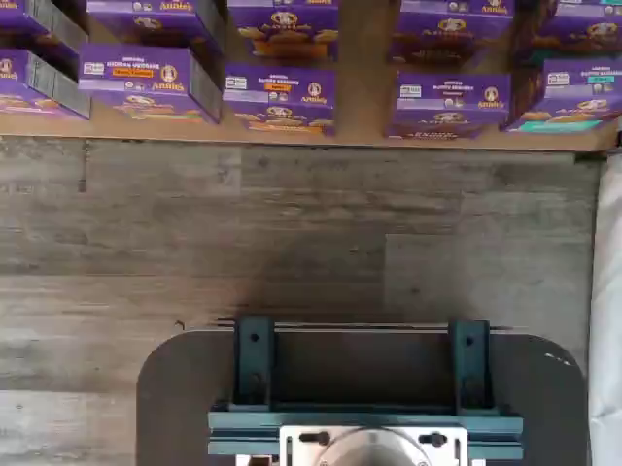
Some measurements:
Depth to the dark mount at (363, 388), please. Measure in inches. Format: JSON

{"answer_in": 26.2}

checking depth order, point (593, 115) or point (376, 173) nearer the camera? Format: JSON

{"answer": "point (593, 115)"}

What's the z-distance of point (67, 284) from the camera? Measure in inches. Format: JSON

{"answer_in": 39.5}

